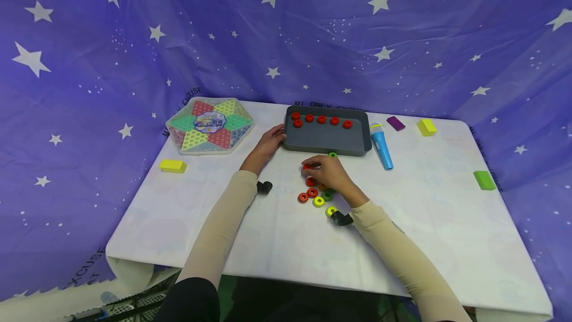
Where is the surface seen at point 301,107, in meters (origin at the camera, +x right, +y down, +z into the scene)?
(0.063, -0.222, 0.767)

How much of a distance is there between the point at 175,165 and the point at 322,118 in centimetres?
47.7

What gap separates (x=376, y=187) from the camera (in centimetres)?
57.5

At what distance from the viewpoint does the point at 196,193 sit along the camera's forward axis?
21.50 inches

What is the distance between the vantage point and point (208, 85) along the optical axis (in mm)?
752

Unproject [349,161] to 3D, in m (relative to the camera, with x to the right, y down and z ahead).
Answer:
(0.195, -0.001, 0.621)

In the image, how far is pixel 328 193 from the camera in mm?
548

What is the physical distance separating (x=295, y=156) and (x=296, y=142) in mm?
54

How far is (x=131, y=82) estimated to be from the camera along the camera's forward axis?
20.02 inches

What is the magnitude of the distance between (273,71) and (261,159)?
1.057 ft

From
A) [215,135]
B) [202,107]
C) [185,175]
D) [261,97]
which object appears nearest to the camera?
[185,175]

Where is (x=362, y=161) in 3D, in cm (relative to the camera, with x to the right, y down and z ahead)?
(23.5, 0.0, 62.1)

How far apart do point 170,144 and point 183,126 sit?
3.56 inches

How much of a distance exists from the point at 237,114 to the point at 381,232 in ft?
1.874

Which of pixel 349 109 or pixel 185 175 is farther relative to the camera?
pixel 349 109

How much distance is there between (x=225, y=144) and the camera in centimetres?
63.6

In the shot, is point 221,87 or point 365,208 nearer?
point 365,208

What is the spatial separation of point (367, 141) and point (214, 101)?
21.80 inches

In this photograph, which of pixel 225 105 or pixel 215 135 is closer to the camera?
pixel 215 135

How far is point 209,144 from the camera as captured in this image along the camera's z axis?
24.95 inches

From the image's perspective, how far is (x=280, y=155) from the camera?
0.626 meters

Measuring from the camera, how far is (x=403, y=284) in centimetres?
39.4

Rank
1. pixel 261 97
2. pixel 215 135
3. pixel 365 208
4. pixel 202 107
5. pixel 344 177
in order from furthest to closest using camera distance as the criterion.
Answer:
1. pixel 261 97
2. pixel 202 107
3. pixel 215 135
4. pixel 344 177
5. pixel 365 208
